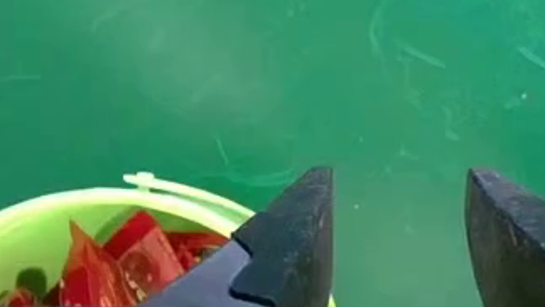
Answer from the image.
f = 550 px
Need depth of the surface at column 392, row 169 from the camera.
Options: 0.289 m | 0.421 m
0.289 m
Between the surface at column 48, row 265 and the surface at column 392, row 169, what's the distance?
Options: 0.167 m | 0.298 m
0.167 m
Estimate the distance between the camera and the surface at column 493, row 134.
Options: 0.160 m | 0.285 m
0.285 m
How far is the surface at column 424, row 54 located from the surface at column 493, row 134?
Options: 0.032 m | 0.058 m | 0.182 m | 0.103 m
0.058 m
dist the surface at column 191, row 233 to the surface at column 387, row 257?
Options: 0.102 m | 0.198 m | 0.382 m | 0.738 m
0.102 m
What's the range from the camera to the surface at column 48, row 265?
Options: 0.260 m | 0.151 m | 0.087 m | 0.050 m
0.260 m
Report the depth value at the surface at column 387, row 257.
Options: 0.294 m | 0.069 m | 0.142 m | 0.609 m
0.294 m
